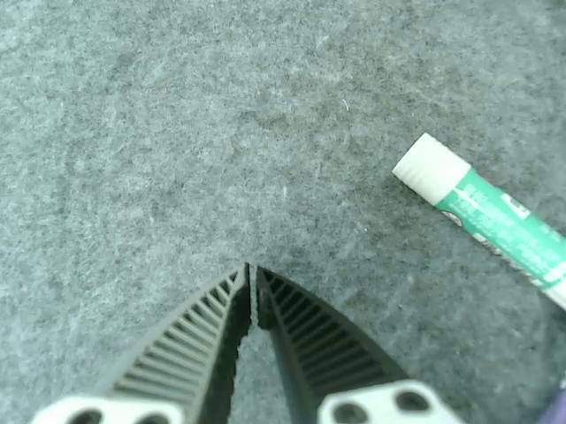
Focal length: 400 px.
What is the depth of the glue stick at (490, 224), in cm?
13.8
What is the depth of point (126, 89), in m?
0.17
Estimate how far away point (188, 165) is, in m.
0.17
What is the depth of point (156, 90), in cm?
17.4
